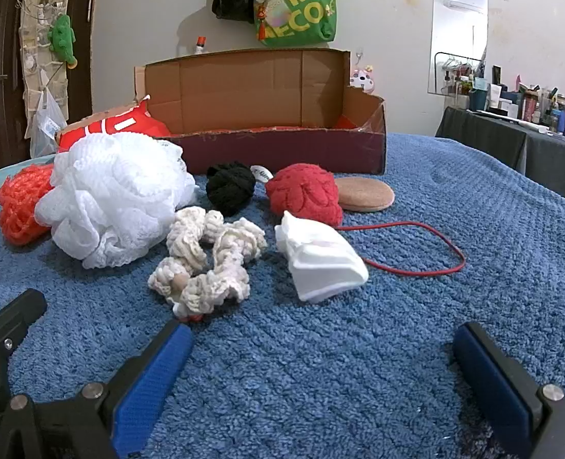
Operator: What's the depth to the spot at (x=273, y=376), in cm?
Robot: 9.2
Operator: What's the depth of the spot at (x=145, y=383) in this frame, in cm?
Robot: 7.4
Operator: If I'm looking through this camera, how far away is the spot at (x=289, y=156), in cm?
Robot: 27.6
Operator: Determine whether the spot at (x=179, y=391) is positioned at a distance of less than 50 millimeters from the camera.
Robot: Nope.
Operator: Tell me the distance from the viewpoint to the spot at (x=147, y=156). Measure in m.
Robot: 0.152
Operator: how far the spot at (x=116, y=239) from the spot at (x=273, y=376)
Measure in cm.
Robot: 10.2
